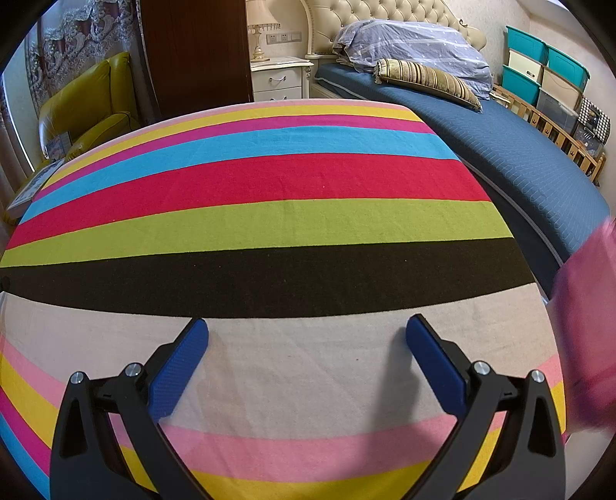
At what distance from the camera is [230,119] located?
27.4cm

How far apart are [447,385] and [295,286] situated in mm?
91

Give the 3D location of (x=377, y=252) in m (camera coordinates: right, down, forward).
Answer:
(0.043, -0.001, 0.142)

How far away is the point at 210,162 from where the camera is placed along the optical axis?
0.21 m

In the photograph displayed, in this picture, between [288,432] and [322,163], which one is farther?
[322,163]

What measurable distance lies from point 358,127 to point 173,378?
0.29 metres

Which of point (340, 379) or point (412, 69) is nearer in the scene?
point (340, 379)

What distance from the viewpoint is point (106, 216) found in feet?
0.56

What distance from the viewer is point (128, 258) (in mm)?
140

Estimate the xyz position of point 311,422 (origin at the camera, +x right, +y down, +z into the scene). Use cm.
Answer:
(0.2, 7.5, 8.7)

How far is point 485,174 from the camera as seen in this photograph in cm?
54.4

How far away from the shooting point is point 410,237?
0.489 feet

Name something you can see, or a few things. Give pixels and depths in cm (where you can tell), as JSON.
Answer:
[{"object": "bed", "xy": [519, 154]}, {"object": "armchair", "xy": [88, 103]}, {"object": "teal boxes", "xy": [539, 58]}, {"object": "cloth", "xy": [270, 177], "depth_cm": 18.7}]

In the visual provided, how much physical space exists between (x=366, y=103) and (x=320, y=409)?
38.3cm

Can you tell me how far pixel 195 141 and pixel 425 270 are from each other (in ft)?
0.90

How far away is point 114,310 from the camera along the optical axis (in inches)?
4.56

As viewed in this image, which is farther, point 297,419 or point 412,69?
point 412,69

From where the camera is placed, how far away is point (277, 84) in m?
1.19
